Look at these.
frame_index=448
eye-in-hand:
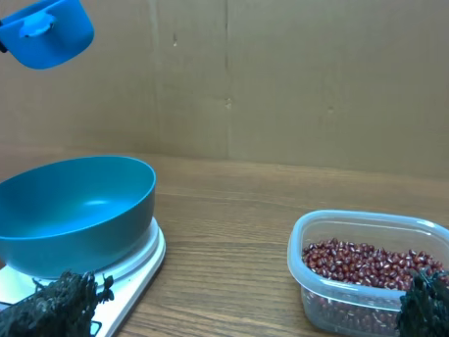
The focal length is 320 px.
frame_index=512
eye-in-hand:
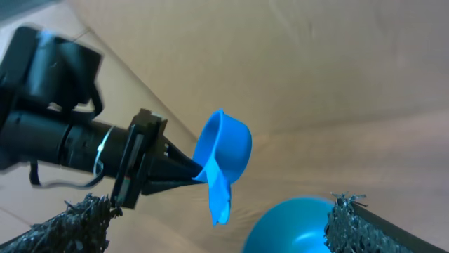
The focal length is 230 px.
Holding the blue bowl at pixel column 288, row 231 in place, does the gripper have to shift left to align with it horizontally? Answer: no
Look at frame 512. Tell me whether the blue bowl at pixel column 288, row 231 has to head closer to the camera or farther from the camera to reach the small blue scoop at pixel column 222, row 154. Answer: closer
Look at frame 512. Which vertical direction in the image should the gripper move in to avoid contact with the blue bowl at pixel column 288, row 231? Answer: up
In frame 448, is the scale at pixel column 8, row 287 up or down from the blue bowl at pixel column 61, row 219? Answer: down
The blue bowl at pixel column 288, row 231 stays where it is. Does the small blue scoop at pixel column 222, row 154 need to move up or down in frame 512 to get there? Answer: down
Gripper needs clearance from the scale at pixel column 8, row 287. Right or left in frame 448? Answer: right
